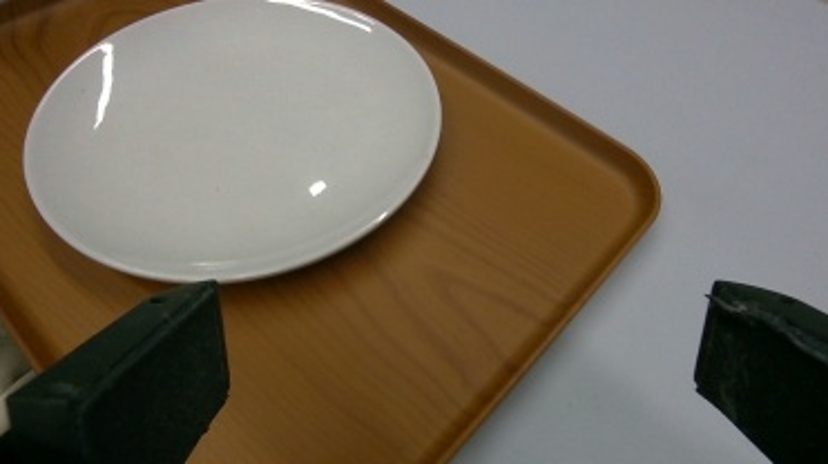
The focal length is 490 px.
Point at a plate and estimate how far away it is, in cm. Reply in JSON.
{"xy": [237, 134], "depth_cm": 26.2}
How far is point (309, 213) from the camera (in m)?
0.235
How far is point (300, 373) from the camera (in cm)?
19.9
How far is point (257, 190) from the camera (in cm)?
24.3
